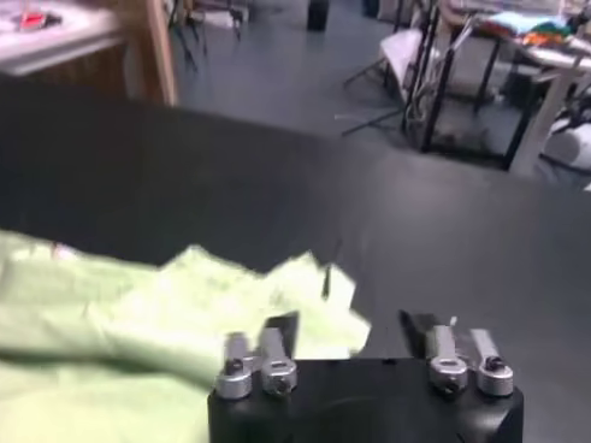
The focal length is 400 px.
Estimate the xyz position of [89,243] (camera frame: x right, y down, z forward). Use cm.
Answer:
(-19.4, 2.1, 39.2)

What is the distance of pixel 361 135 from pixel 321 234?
85.51 inches

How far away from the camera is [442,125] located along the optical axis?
271.5 cm

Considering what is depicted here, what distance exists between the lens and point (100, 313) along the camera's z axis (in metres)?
0.284

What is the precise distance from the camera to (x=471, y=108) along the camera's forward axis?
308.6cm

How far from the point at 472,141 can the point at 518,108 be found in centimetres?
99.5

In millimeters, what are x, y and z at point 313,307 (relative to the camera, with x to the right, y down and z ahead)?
(15, 67, 309)

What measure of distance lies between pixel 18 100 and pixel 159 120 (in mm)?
215

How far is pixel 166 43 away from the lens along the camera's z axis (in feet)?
3.849

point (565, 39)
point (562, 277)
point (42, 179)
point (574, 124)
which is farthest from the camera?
point (574, 124)

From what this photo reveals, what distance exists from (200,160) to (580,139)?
8.355 feet

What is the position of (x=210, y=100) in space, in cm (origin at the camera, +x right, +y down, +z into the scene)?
(-57.9, -83.0, 279.0)

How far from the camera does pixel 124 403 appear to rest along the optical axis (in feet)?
0.829

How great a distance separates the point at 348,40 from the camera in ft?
15.121

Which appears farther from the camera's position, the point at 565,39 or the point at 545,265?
the point at 565,39

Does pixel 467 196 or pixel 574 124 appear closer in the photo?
pixel 467 196

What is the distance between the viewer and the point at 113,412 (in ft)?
0.818

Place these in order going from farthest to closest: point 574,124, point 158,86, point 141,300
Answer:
point 574,124 > point 158,86 > point 141,300

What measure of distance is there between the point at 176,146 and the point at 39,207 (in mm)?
181

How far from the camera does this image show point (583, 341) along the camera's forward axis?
1.063ft

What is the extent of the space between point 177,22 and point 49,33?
3443 millimetres

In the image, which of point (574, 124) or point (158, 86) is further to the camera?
point (574, 124)

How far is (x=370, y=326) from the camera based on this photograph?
1.077 ft
